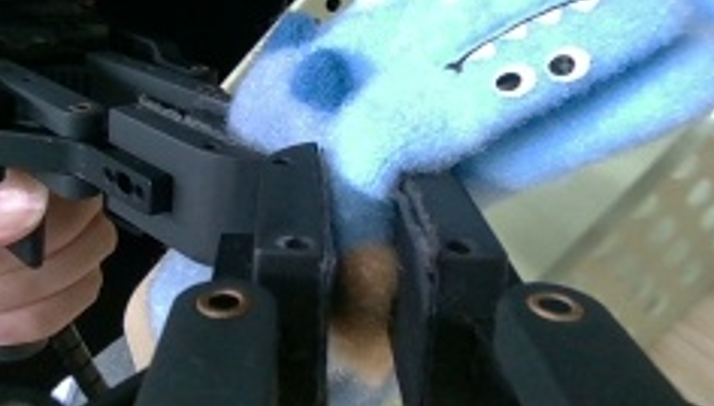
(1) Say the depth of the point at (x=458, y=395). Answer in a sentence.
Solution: Seen from the camera, the point at (x=458, y=395) lies at a depth of 0.08 metres.
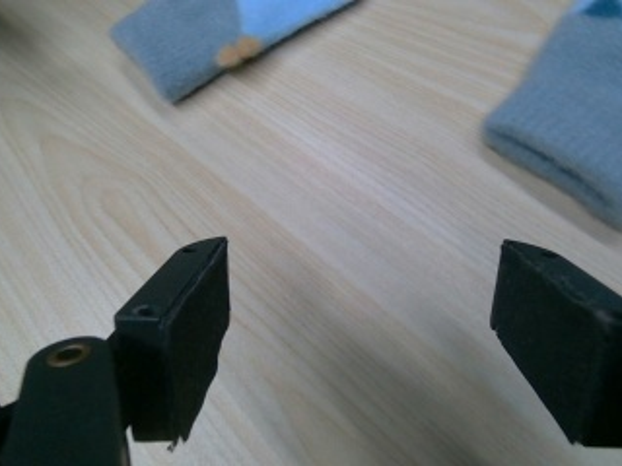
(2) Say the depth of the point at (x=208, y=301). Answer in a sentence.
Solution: Seen from the camera, the point at (x=208, y=301) lies at a depth of 0.08 metres.
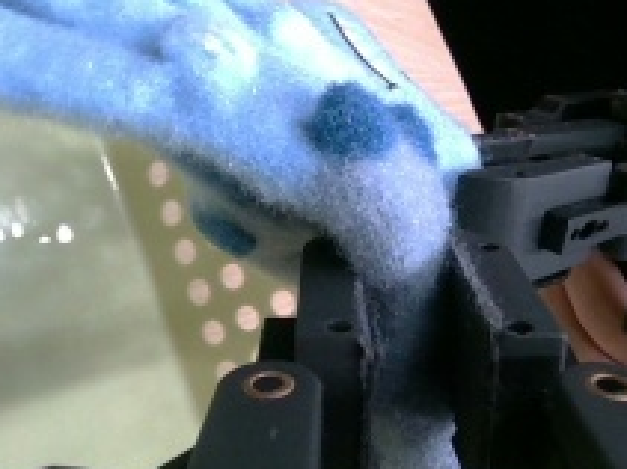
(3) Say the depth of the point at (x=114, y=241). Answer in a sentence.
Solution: Seen from the camera, the point at (x=114, y=241) lies at a depth of 0.23 metres.
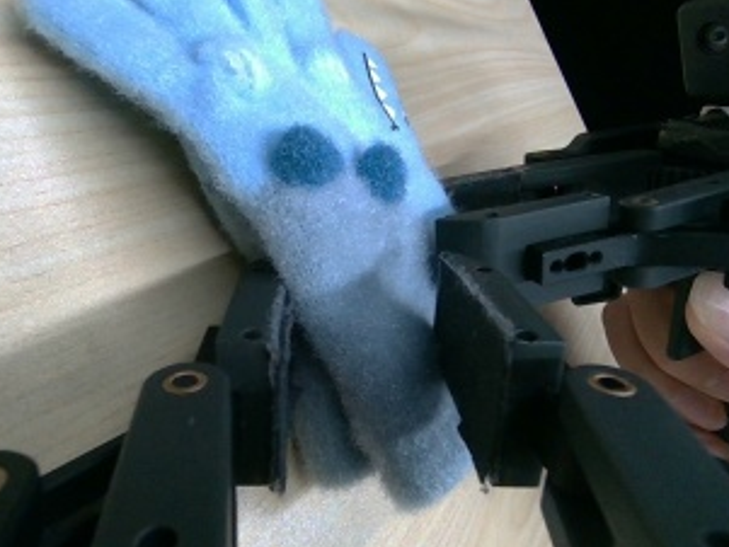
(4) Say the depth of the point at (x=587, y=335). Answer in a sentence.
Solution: Seen from the camera, the point at (x=587, y=335) lies at a depth of 0.26 metres.
